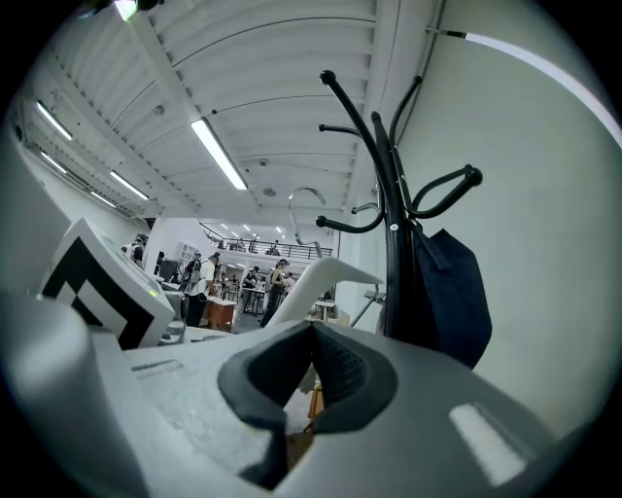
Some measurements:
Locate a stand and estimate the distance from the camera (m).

x=394, y=253, 0.19 meters

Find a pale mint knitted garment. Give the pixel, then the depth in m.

This image doesn't seem to have a pale mint knitted garment in it.

